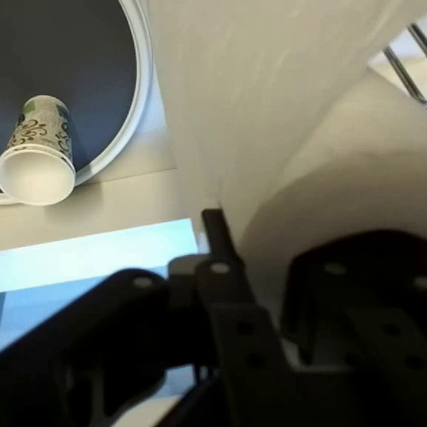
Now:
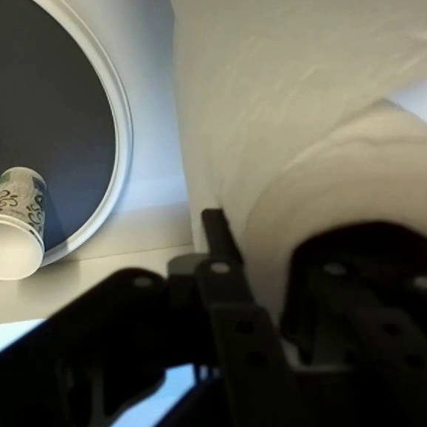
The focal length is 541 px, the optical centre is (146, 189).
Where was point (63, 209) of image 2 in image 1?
[85, 133]
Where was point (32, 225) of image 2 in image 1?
[62, 152]
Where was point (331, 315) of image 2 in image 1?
on the gripper
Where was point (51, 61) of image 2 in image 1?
out of view
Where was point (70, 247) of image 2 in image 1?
[94, 170]
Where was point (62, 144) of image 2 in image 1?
[84, 71]
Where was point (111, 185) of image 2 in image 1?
[133, 108]
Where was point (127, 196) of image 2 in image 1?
[148, 117]
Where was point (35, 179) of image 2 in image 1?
[58, 107]
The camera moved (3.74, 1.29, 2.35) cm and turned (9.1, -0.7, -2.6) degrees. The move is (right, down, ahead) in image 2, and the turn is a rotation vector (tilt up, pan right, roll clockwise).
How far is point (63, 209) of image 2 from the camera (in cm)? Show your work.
Match in image 1: (85, 133)
Lens distortion: small
Corrected for the turn = (85, 133) rotated by (-9.1, 0.7, 2.6) degrees = (93, 217)
Parallax in x = 93 - 63 = 30 px
Pixels from centre = 93 - 146 = -53 px
Depth = (focal length * move right - pixels from centre * move ahead) / parallax = (541 * 3.74 - (-53) * 2.35) / 30 = (2023.34 - (-124.55)) / 30 = 2147.89 / 30 = 71.6 cm
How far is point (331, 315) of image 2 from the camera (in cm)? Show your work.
Match in image 1: it moves with the camera, so can't triangulate
Depth by eye ~ 10.8 cm
